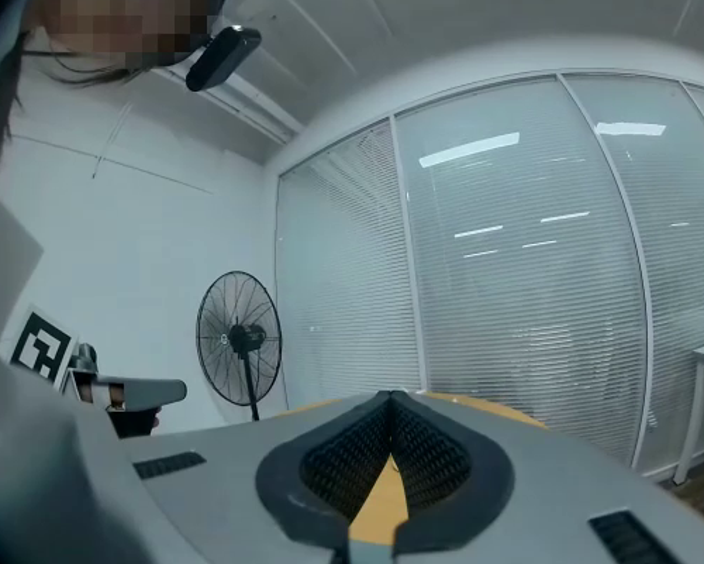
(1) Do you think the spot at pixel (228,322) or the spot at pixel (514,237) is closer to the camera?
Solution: The spot at pixel (514,237)
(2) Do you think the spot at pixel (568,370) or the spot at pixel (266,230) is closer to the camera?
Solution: The spot at pixel (568,370)
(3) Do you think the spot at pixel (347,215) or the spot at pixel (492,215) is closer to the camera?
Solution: The spot at pixel (492,215)
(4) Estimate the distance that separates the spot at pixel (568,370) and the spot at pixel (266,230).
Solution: Roughly 2131 mm
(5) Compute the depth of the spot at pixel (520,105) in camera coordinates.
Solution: Roughly 734 mm
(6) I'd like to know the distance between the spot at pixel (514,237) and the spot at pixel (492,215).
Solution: Roughly 149 mm
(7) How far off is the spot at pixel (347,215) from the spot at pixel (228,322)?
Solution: Roughly 953 mm
